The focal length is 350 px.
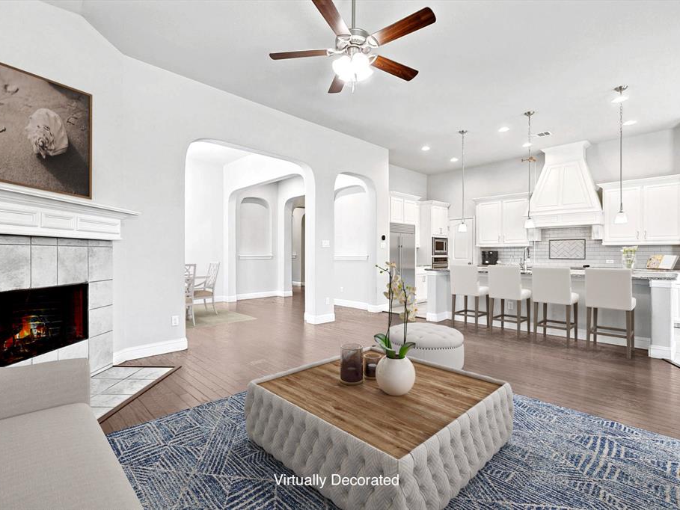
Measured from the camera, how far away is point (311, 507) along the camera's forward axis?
161 cm

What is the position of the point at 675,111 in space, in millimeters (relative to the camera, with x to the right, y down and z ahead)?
(4933, -2106, 5179)

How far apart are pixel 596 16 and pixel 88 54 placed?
456 cm

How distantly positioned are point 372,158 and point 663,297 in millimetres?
4718

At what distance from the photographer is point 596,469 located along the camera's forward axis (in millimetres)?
1907

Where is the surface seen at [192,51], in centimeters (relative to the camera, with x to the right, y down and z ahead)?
(-153, -211, 359)

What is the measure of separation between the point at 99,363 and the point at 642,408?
4.64 m

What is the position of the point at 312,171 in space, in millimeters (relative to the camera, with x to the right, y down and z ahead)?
(-450, -1346, 5612)

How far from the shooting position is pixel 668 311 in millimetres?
3913

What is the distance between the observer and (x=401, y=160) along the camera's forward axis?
793 centimetres

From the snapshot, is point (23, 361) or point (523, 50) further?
point (523, 50)

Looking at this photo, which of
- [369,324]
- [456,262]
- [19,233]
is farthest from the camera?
[456,262]

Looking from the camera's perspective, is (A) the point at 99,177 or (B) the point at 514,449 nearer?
(B) the point at 514,449

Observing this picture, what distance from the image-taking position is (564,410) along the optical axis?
8.48ft

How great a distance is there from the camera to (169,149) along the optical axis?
3983 millimetres

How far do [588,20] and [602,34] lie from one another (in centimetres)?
33

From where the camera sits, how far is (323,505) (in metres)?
1.63

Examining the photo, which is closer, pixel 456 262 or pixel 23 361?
pixel 23 361

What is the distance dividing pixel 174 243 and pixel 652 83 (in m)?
6.09

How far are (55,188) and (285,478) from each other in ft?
9.61

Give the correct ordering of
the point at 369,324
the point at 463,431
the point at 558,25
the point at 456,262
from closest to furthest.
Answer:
the point at 463,431
the point at 558,25
the point at 369,324
the point at 456,262

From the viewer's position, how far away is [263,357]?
3.83 metres

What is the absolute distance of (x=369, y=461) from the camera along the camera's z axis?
1.37 meters
